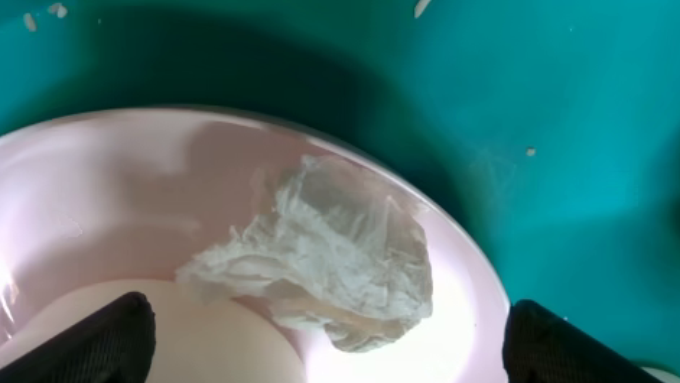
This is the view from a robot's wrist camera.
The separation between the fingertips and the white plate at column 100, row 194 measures 3.0 inches.
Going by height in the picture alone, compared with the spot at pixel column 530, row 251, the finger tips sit lower.
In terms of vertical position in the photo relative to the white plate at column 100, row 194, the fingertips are further down.
